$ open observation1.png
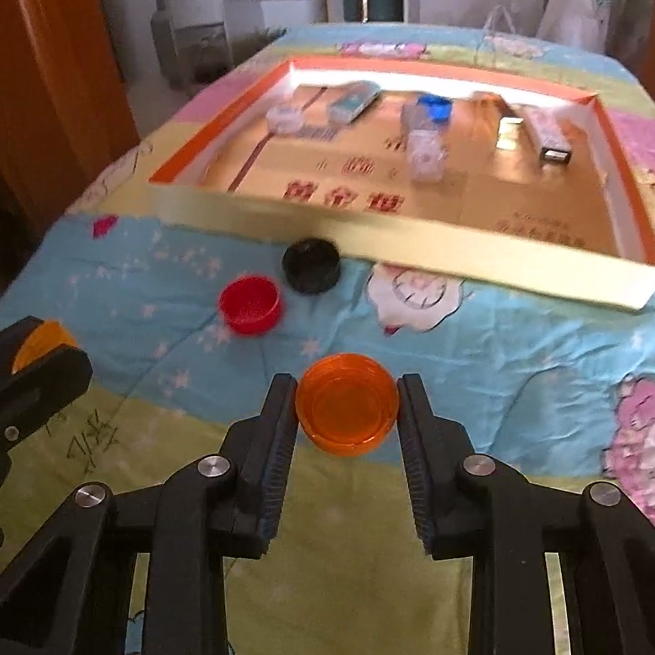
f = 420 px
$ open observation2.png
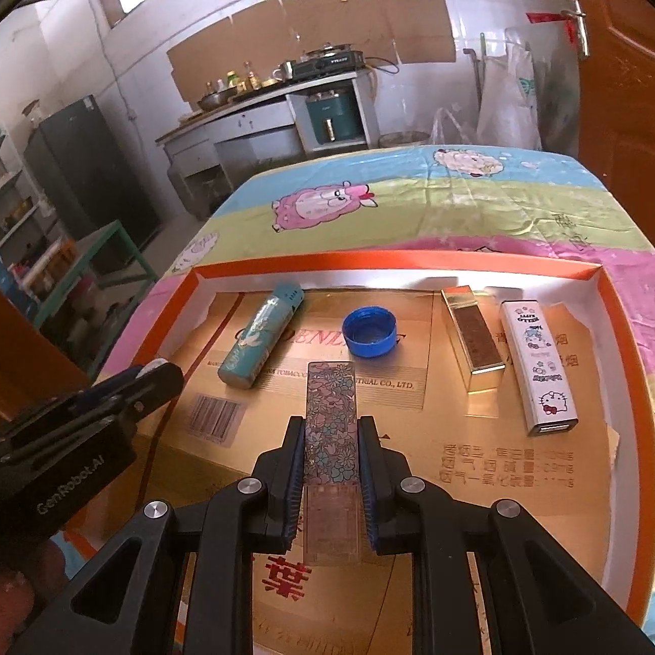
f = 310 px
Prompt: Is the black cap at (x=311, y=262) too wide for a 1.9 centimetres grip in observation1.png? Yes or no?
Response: Yes

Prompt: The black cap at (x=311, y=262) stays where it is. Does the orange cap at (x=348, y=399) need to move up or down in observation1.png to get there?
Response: up

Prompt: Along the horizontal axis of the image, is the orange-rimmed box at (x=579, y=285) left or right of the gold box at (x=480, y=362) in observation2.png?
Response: right

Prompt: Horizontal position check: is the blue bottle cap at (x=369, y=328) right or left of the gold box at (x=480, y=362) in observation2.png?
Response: left

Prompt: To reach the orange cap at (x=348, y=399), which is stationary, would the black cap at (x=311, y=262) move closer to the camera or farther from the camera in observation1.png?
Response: closer

